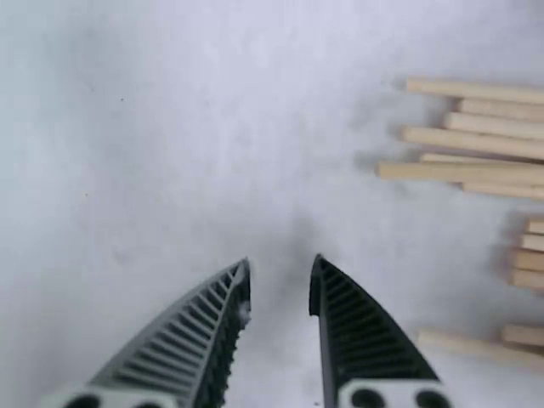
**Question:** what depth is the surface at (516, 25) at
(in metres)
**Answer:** 0.136

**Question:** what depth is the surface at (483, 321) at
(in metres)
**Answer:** 0.142

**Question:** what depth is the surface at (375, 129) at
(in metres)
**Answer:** 0.149

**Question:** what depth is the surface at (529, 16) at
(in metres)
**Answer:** 0.135

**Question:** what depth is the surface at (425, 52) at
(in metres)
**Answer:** 0.144

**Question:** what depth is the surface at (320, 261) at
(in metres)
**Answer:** 0.131

